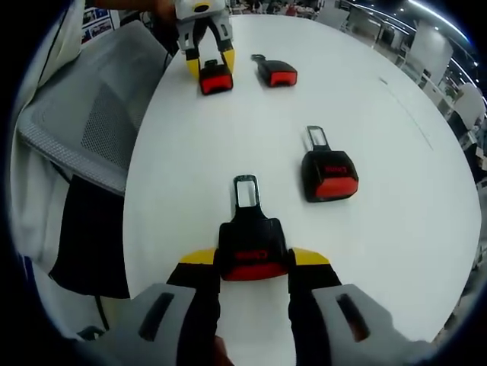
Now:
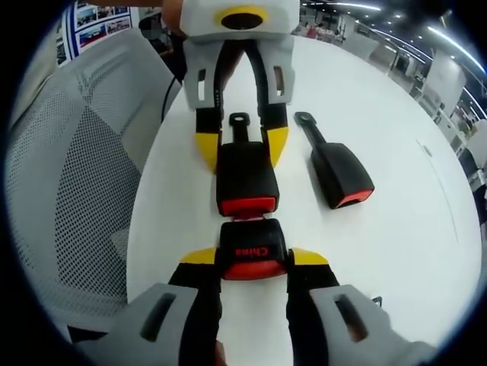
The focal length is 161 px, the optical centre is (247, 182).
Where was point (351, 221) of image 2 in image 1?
[284, 96]
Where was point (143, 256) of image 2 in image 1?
[146, 130]
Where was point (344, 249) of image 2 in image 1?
[278, 107]
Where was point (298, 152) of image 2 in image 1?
[246, 72]
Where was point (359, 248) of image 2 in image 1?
[292, 108]
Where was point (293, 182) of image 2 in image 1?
[240, 83]
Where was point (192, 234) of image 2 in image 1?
[179, 110]
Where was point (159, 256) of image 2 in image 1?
[157, 126]
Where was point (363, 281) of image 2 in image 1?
[300, 126]
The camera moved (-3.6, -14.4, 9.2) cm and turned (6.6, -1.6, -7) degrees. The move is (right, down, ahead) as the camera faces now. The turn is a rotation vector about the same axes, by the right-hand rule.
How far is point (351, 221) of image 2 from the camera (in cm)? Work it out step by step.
Match in image 1: (284, 96)
Lens distortion: too large to triangulate
Depth ≈ 14.8 cm
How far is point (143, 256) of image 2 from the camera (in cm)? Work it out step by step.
Match in image 1: (146, 130)
Lens distortion: too large to triangulate
Depth ≈ 12.0 cm
